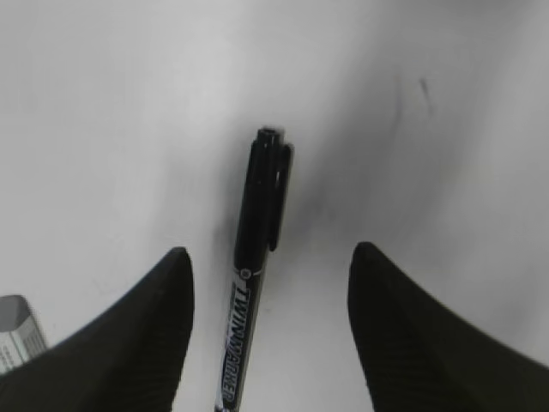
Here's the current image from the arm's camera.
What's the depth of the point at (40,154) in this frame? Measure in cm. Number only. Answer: 14.5
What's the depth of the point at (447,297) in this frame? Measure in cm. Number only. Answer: 15.8
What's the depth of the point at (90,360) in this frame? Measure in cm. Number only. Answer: 6.9
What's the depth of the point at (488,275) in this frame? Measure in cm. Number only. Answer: 15.5
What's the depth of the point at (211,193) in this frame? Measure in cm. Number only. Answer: 14.8
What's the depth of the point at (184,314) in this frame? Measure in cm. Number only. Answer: 10.9
